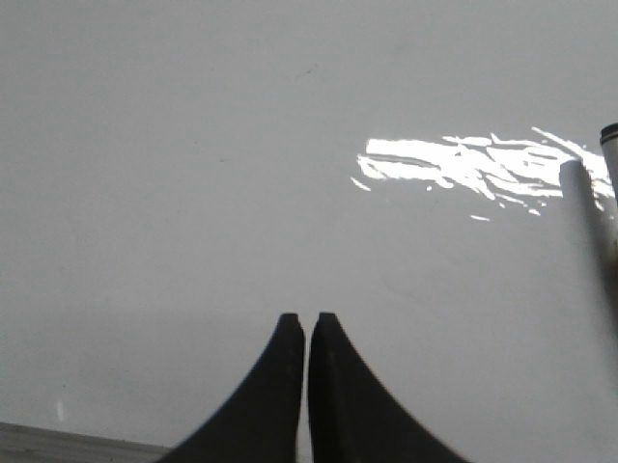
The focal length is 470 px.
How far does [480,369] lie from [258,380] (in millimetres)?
167

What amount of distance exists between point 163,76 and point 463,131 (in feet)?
0.552

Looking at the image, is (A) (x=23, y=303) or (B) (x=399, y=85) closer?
(A) (x=23, y=303)

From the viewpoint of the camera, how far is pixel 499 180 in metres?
0.250

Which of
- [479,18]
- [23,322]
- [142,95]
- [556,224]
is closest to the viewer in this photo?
[23,322]

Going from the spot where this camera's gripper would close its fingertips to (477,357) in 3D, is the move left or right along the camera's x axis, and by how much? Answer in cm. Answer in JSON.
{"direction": "right", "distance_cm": 7.7}

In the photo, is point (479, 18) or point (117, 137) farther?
point (479, 18)

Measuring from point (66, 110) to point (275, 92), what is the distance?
0.370 ft

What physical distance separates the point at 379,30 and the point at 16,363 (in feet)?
0.831

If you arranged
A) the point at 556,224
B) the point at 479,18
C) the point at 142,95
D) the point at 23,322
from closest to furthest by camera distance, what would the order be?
the point at 23,322
the point at 556,224
the point at 142,95
the point at 479,18

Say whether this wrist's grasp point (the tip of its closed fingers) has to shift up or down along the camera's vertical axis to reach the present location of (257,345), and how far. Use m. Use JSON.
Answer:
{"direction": "down", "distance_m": 0.029}

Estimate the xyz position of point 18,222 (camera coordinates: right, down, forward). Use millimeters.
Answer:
(-143, 5, 237)

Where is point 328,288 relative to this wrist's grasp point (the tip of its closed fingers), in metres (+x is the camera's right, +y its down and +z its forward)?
(0.010, 0.004, 0.113)

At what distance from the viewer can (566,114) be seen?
264 millimetres

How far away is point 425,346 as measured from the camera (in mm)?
221

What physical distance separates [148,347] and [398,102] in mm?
180

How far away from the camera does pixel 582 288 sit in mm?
231

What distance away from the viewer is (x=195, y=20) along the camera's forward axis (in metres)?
0.280

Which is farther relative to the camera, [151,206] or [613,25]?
[613,25]

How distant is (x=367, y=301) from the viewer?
0.747ft

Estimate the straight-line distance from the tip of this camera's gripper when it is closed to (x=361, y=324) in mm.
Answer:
112

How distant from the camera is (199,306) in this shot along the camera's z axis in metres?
0.225

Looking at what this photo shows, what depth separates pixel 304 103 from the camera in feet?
0.865

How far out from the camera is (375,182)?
249mm

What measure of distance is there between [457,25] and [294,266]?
17.4 cm

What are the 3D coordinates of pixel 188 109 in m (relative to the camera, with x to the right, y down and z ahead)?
(-0.066, -0.056, 0.260)

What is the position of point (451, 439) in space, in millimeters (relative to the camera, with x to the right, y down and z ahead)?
(61, 98, 208)
